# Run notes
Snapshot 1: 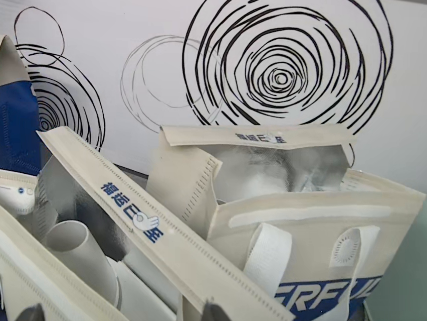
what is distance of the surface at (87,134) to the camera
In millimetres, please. ~714 mm
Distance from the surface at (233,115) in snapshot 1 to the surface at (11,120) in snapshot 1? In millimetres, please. ~395 mm
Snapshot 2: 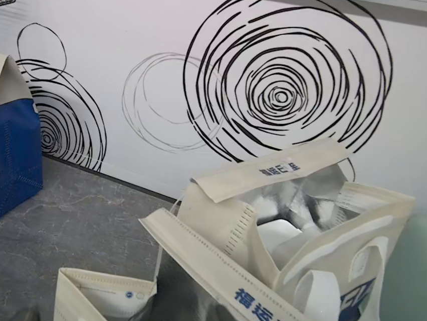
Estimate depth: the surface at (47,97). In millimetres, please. ~677 mm
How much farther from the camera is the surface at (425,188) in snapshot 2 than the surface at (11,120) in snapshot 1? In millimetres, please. 182 mm
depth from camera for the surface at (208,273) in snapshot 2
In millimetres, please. ~231 mm
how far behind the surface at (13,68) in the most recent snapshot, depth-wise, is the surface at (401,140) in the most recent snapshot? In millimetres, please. ~192 mm
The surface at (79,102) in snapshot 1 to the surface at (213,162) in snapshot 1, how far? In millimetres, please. ~514 mm
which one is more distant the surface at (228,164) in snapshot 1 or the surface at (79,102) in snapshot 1 the surface at (79,102) in snapshot 1
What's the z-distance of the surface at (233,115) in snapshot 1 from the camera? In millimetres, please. ~656 mm
